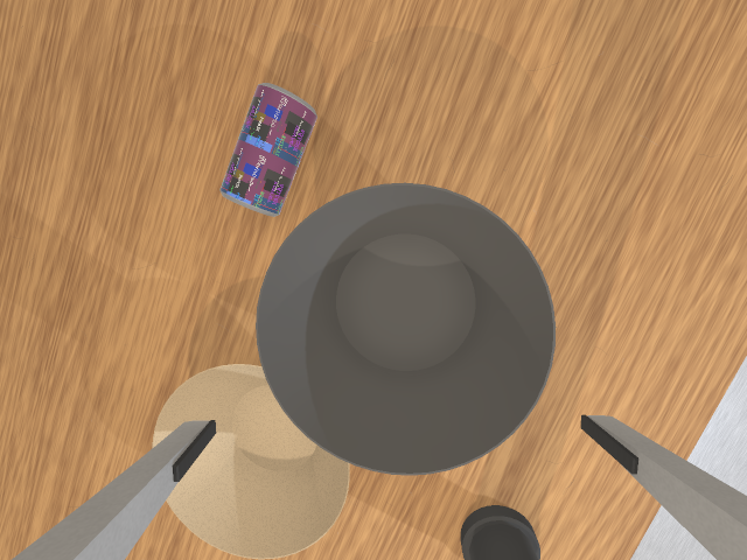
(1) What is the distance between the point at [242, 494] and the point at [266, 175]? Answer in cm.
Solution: 38.3 centimeters
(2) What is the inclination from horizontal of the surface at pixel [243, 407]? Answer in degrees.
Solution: 2°
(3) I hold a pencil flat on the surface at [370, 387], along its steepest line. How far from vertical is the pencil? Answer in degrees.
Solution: 17°
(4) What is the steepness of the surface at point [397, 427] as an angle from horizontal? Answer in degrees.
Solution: 78°
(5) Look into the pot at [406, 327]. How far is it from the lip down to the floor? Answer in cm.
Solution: 14.1 centimeters
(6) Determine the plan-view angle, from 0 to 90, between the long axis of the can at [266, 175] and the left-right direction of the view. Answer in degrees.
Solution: 66°
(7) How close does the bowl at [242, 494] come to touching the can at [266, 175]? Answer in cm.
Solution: 15.9 centimeters
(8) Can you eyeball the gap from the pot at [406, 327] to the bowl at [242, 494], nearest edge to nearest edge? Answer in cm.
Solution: 1.5 centimeters
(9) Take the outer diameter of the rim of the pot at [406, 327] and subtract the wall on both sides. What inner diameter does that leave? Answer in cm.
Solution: 22.9 centimeters
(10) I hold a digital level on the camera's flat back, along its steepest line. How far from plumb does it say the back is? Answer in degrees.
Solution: 81°
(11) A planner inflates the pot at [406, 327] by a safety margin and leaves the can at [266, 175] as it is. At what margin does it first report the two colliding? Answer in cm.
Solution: 7.5 centimeters
